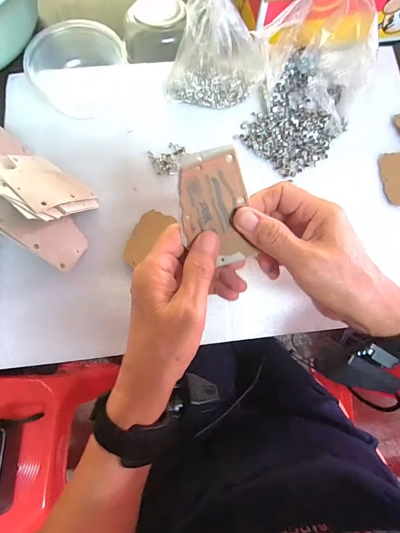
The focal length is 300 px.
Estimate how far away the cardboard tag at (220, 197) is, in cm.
22.6
